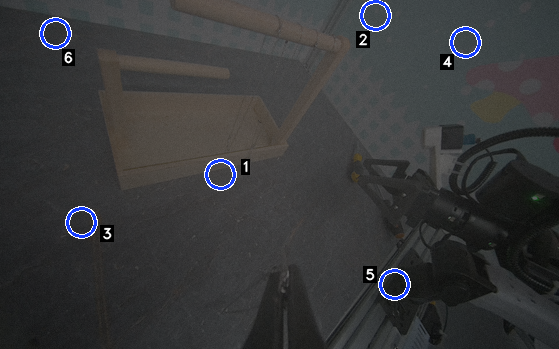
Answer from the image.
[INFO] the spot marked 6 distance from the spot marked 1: 386 millimeters.
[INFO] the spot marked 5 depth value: 408 millimeters.
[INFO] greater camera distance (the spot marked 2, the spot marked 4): The spot marked 2.
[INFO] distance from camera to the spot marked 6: 357 millimeters.
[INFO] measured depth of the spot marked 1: 366 millimeters.
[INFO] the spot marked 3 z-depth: 239 millimeters.
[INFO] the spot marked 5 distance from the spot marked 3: 535 millimeters.
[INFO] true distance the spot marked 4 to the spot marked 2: 282 millimeters.
